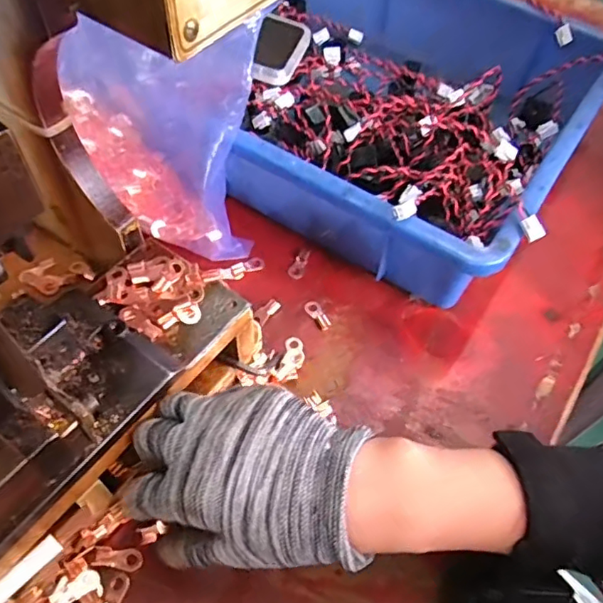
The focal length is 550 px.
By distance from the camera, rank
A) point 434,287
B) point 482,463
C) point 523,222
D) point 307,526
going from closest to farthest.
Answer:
1. point 307,526
2. point 482,463
3. point 523,222
4. point 434,287

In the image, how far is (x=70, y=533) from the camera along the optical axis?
28.4 cm

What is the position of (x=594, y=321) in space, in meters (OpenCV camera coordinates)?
(0.208, 0.015, 0.395)

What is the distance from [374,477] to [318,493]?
0.029m

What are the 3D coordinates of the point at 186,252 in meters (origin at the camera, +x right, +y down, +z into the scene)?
(-0.084, -0.035, 0.404)

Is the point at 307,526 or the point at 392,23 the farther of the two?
the point at 392,23

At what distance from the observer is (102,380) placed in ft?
0.897

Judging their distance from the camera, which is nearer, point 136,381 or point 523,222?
point 136,381

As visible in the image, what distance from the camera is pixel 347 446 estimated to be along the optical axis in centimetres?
25.1

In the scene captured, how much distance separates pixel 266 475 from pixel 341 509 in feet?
0.119

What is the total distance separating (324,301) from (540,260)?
0.552 ft

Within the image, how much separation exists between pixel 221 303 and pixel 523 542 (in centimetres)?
19.7

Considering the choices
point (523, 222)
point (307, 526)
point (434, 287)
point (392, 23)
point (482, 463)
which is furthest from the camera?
point (392, 23)

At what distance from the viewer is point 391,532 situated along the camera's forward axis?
241 mm

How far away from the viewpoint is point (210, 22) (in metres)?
0.227

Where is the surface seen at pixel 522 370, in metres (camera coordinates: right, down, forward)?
(0.150, 0.048, 0.373)

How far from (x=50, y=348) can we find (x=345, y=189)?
19.7 cm

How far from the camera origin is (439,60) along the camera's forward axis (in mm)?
560

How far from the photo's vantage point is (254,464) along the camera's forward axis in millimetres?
242

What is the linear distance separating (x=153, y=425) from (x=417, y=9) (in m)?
0.469

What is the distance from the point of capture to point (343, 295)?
0.401 meters

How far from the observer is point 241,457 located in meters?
0.243

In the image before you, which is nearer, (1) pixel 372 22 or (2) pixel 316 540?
(2) pixel 316 540
